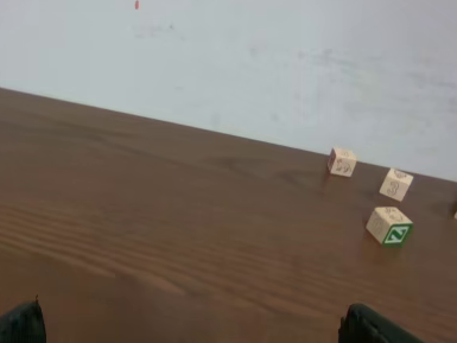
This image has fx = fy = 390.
Looking at this frame, how far are the fingertips from the block at [389, 226]? Answer: 15.0 inches
